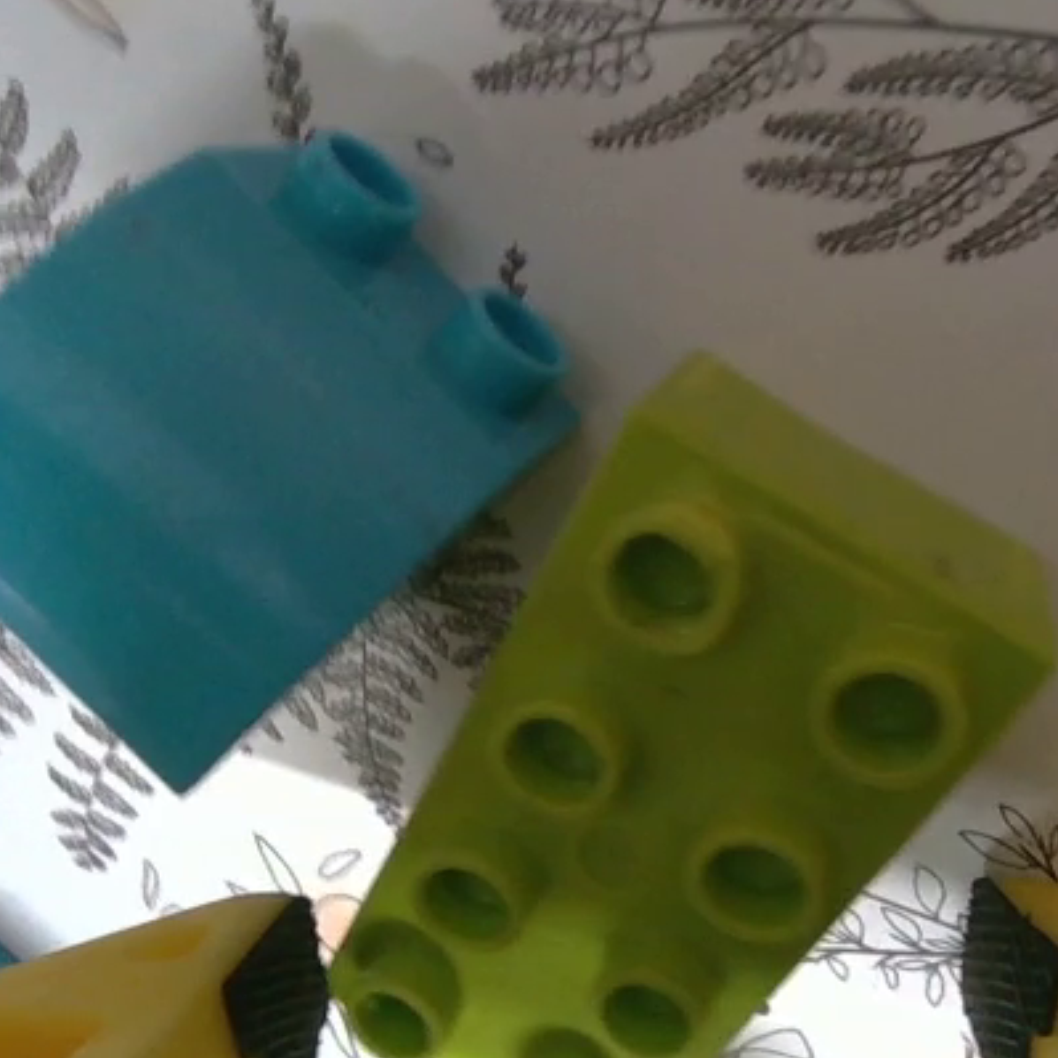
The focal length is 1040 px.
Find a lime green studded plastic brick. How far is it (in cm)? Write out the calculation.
Position in the image: (690, 804)
Opposite edges: (486, 678), (853, 897)
Size in the image = √((853 − 486)² + (897 − 678)²) = 427 px
Real size ≈ 3.0 cm
Distance = focal length × real size ÷ size in the image = 1040 × 3.0 ÷ 427 = 7.3 cm
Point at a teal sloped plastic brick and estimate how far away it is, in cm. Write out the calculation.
Position in the image: (200, 433)
Opposite edges: (6, 623), (415, 241)
Size in the image = √((415 − 6)² + (623 − 241)²) = 560 px
Real size ≈ 3.9 cm
Distance = focal length × real size ÷ size in the image = 1040 × 3.9 ÷ 560 = 7.2 cm
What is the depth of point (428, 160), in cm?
8.3
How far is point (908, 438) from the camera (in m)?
0.080
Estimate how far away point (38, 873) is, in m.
0.128
